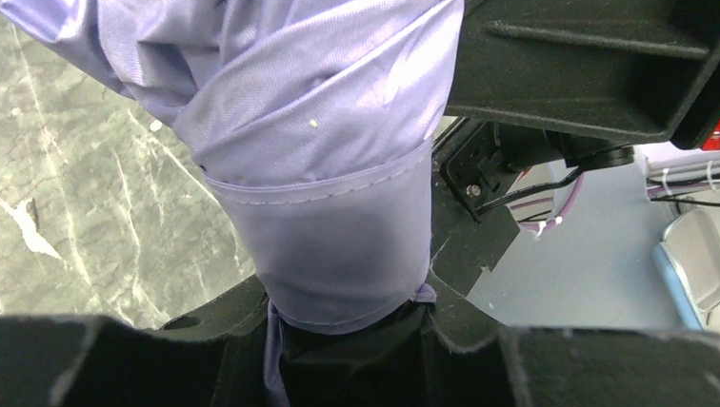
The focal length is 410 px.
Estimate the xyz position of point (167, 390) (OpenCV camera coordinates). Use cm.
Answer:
(-2.4, 2.3, 5.2)

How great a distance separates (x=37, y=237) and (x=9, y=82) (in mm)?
82

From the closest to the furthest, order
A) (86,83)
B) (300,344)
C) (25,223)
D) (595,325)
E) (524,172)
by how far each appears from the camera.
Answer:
(300,344) → (25,223) → (86,83) → (524,172) → (595,325)

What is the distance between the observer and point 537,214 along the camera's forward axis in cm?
44.3

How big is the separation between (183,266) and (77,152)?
8.5 centimetres

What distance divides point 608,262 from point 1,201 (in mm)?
594

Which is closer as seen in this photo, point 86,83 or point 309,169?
point 309,169

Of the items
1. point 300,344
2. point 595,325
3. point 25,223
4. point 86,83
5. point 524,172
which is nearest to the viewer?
point 300,344

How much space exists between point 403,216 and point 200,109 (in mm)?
38

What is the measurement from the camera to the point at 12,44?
0.723 ft

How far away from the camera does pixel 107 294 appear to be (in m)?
0.228

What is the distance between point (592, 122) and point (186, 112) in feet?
0.318

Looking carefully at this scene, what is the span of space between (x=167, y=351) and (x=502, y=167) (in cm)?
40.0

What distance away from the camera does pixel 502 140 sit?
0.398 meters

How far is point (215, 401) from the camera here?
0.060 meters

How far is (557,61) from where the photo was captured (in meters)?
0.100

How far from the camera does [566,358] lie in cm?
3.2

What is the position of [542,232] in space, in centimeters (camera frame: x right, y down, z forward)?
(20.2, 3.2, 44.7)

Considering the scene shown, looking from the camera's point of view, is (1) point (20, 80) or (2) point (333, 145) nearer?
(2) point (333, 145)

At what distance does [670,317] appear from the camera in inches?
23.43

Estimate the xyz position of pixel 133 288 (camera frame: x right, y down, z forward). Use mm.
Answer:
(-128, 48, 235)

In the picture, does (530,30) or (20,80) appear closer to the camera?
(530,30)

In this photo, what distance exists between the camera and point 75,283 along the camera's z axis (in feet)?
0.726
